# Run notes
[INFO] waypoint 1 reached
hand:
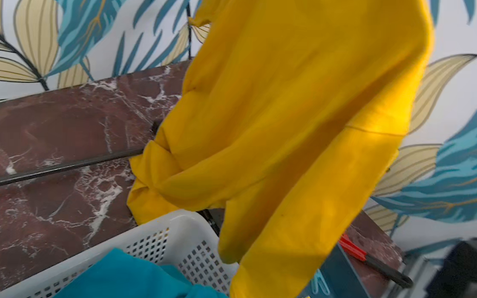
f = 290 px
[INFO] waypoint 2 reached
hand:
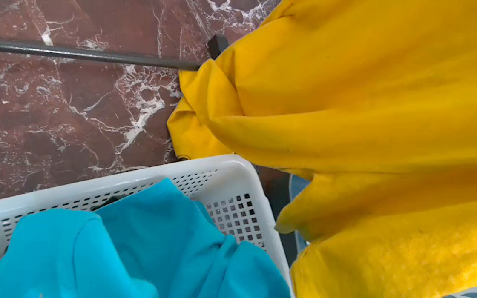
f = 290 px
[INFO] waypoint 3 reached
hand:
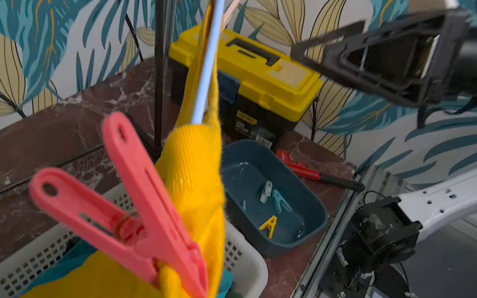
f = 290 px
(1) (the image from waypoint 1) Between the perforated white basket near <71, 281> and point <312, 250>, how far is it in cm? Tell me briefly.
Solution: Just about 24.8 centimeters.
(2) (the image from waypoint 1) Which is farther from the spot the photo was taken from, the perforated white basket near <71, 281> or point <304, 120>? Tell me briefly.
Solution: The perforated white basket near <71, 281> is the more distant one.
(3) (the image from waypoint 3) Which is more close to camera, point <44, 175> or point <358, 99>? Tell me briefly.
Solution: Point <44, 175> is closer.
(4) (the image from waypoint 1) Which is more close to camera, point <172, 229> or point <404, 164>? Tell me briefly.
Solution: Point <172, 229> is closest.
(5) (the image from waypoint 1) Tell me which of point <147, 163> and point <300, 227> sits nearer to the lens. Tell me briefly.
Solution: Looks like point <300, 227>.
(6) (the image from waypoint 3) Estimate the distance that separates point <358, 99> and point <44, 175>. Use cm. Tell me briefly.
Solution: About 82.0 centimeters apart.
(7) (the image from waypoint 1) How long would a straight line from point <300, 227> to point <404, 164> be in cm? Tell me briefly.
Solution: That's roughly 59.1 centimeters.
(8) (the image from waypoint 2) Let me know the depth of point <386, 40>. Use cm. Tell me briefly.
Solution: Around 29.8 centimeters.
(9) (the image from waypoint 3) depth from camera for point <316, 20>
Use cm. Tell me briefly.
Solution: Estimated at 76.6 centimeters.
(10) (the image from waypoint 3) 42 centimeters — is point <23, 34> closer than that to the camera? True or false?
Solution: False.
